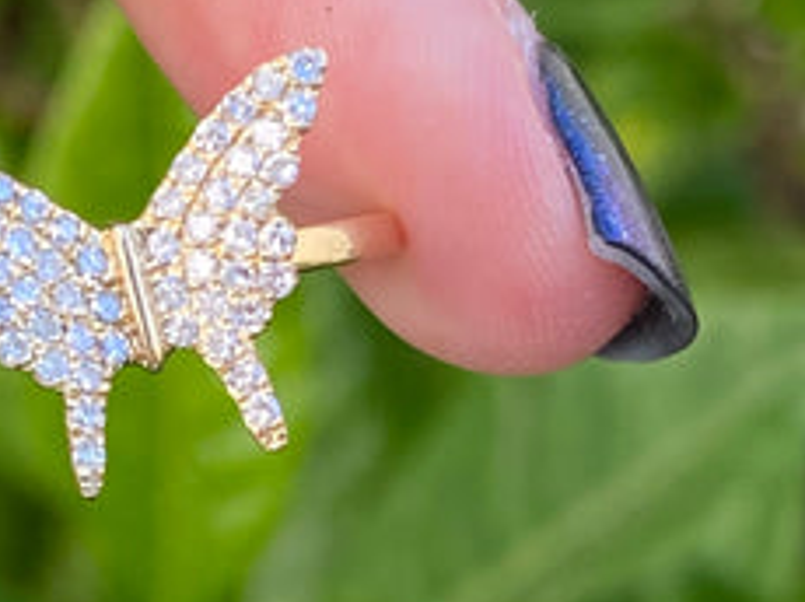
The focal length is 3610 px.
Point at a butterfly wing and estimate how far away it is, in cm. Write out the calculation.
Position in the image: (232, 229)
Endpoints: (250, 432), (257, 68)
Apparent size = √((257 - 250)² + (432 - 68)²) = 364 px
Actual size ≈ 1.4 cm
Depth = focal length · actual size / apparent size = 3610 · 1.4 / 364 = 13.9 cm
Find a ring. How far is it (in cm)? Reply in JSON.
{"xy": [131, 267], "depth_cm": 14.0}
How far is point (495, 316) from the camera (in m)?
0.143
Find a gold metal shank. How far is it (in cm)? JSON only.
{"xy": [306, 260], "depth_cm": 14.1}
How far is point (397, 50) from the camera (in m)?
0.142
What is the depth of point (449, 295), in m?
0.144
